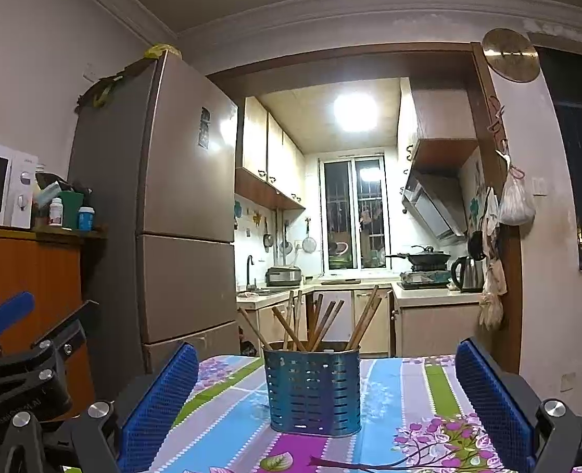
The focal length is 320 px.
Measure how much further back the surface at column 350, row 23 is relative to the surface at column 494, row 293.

It's 0.8 feet farther away.

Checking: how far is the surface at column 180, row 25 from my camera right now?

Roughly 5.6 feet.

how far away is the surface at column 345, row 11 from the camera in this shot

4.9 feet or so.

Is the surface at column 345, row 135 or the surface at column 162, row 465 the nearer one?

The nearer one is the surface at column 162, row 465.

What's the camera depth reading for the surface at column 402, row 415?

1.5 feet from the camera.

